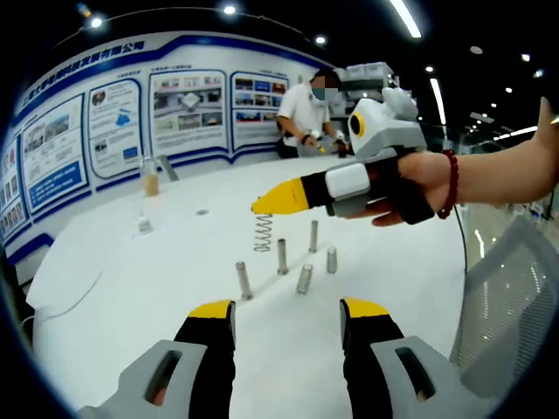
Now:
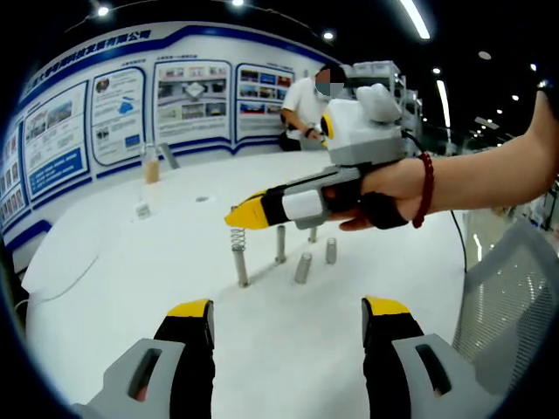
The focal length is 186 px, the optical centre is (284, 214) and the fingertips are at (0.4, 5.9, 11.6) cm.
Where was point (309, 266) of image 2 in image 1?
[311, 276]
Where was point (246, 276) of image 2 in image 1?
[250, 289]
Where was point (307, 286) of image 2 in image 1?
[309, 296]
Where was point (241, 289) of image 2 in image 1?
[245, 301]
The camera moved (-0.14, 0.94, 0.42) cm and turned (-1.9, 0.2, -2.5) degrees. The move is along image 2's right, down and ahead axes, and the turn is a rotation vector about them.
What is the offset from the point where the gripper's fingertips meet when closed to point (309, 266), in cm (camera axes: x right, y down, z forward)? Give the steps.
Same point in image 1: (311, 276)
Lens distortion: small
Without the rotation = (311, 276) rotated by (1.9, -0.2, 2.5) degrees = (307, 270)
Parallax in y = 270 − 266 = 4 px, too small to triangulate
Depth by eye ≈ 26.0 cm
Right of the camera ≈ 3.7 cm
Down from the camera ≈ 7.6 cm
Offset = (right, down, depth) − fingertips = (3.7, 7.6, 26.0) − (0.4, 5.9, 11.6) = (3.3, 1.7, 14.4) cm
Is that point where the fingertips would close? no
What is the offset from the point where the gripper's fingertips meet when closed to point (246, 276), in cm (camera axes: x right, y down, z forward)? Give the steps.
Same point in image 1: (250, 289)
Lens distortion: small
Without the rotation = (250, 289) rotated by (1.9, -0.2, 2.5) degrees = (247, 280)
Parallax in y = 280 − 276 = 4 px, too small to triangulate
Depth by eye ≈ 22.0 cm
Right of the camera ≈ -4.7 cm
Down from the camera ≈ 7.8 cm
Offset = (right, down, depth) − fingertips = (-4.7, 7.8, 22.0) − (0.4, 5.9, 11.6) = (-5.1, 1.9, 10.4) cm
Is that point where the fingertips would close? no
